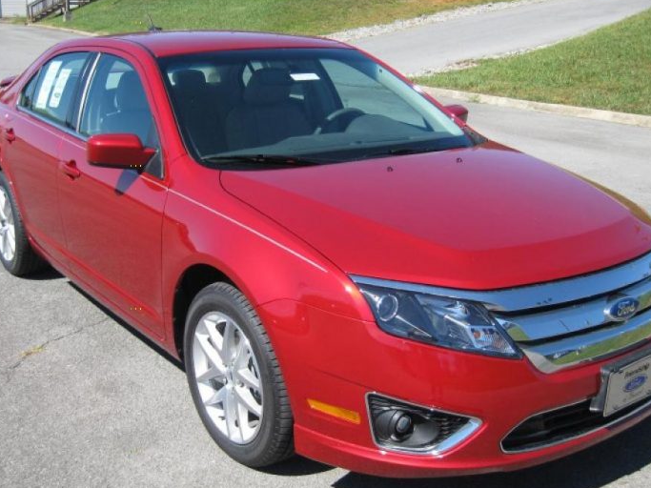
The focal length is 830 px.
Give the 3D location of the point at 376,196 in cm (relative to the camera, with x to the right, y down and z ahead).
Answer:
(21, -19, 338)

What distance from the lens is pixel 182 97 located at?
13.2 ft

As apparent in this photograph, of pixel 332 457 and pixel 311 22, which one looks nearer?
pixel 332 457

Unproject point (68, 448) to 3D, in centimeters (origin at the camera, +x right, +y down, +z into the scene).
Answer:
(-112, 89, 360)

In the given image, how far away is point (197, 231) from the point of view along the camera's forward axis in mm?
3448

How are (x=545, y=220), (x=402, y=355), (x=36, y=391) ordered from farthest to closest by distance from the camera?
1. (x=36, y=391)
2. (x=545, y=220)
3. (x=402, y=355)

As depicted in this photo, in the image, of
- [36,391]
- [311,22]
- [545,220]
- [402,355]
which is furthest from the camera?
[311,22]

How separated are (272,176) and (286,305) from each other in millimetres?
769

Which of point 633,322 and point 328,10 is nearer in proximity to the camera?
point 633,322

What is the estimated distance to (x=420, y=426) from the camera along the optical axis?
287 cm

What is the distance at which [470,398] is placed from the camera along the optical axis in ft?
9.04

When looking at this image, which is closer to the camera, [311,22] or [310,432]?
[310,432]

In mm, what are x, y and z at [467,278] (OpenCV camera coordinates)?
(485, 119, 2841)

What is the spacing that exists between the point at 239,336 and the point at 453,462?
999mm

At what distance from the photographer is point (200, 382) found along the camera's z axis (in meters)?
3.61

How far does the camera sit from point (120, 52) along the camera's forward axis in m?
4.47

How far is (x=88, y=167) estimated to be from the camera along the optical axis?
4334mm

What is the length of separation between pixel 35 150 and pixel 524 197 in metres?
3.00

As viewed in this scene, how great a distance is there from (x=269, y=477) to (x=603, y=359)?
54.9 inches

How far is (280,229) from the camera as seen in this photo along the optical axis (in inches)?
124

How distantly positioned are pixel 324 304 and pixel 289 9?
3097cm

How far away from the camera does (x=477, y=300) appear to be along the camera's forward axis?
280 centimetres

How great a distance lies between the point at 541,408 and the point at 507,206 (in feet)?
2.94
